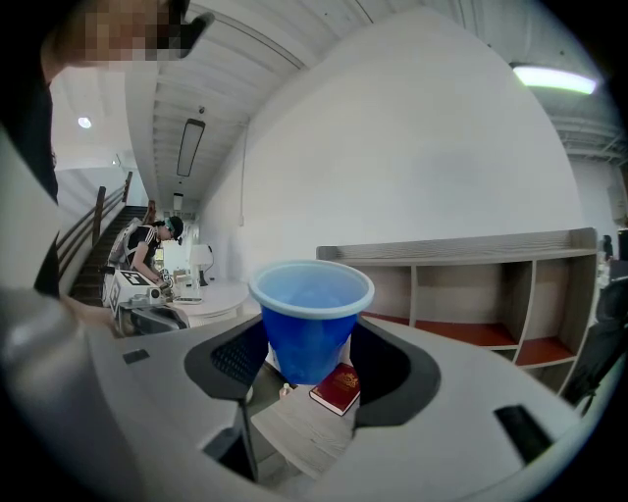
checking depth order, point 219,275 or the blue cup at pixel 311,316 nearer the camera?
the blue cup at pixel 311,316
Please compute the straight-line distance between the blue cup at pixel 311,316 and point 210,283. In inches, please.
62.3 inches
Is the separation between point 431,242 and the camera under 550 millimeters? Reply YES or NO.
YES
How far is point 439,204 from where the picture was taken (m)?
0.373 meters
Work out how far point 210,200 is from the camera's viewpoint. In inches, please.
97.5 inches
